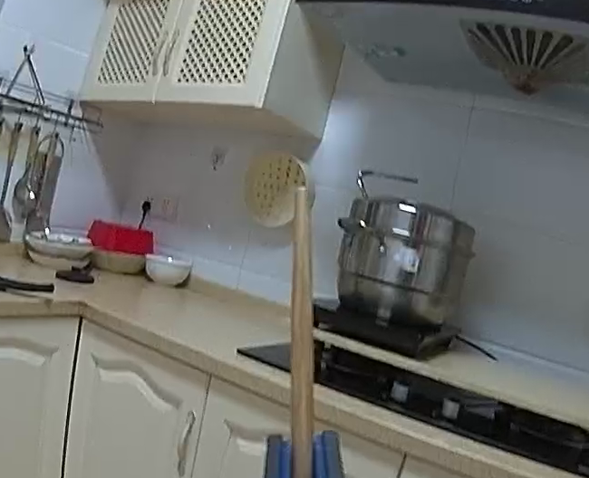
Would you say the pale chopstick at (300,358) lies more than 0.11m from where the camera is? Yep
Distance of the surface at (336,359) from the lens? About 1.12m
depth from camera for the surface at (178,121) About 1.80m
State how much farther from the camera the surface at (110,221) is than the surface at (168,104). About 0.41m
